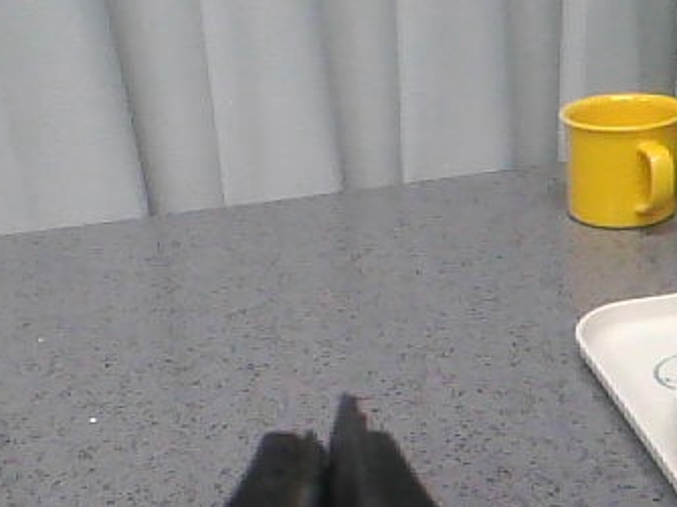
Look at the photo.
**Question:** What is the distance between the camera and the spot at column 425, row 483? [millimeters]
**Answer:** ~404 mm

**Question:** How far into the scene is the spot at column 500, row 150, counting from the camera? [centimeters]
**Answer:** ~76.0 cm

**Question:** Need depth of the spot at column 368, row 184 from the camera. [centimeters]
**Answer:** ~76.5 cm

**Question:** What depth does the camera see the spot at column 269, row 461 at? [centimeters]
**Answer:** ~11.1 cm

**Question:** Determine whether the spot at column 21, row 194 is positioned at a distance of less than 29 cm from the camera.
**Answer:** no

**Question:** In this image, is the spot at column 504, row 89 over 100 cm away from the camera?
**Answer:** no

